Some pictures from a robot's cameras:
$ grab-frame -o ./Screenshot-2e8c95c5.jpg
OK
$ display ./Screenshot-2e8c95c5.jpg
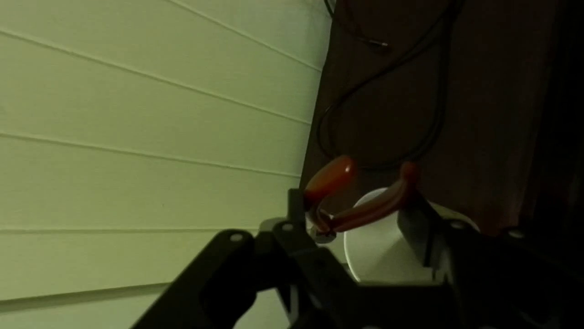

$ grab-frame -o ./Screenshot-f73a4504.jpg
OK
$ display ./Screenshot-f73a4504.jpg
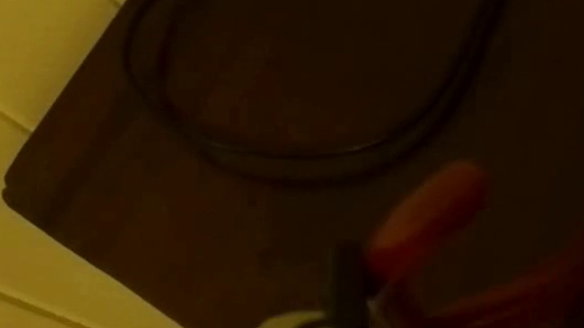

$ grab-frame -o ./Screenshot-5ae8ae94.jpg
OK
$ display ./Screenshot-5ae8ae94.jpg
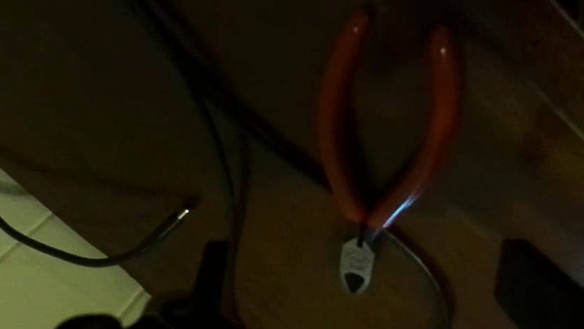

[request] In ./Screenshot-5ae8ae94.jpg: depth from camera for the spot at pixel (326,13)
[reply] about 7.1 inches
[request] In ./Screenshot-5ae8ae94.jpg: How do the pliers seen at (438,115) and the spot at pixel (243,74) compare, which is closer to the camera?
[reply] the pliers seen at (438,115)
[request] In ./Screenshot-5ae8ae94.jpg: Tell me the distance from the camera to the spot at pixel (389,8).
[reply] about 6.7 inches
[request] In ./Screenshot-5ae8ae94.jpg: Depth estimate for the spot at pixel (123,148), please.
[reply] about 10.5 inches
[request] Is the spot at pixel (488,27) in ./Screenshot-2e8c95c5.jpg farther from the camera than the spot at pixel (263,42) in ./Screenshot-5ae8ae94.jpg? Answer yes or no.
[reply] yes
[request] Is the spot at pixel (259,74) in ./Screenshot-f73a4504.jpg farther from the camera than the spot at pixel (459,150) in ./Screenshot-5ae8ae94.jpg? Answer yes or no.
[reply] yes
